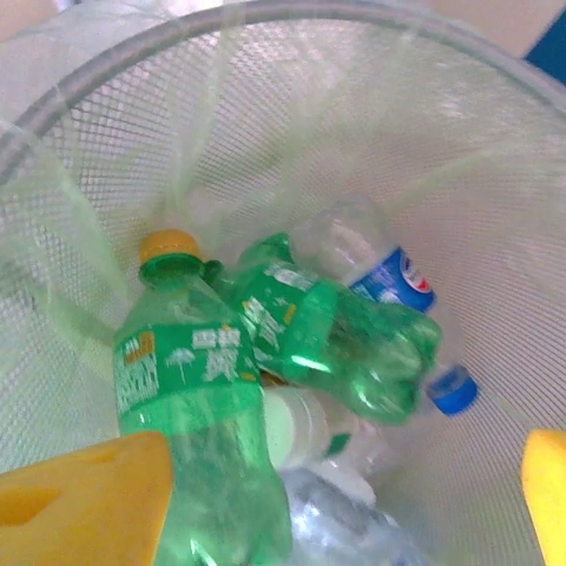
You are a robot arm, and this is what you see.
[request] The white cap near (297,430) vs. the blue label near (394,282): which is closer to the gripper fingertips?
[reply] the white cap
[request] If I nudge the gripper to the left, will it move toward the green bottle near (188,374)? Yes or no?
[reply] yes
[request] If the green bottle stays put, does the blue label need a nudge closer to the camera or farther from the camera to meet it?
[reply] closer
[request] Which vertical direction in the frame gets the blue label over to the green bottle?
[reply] down
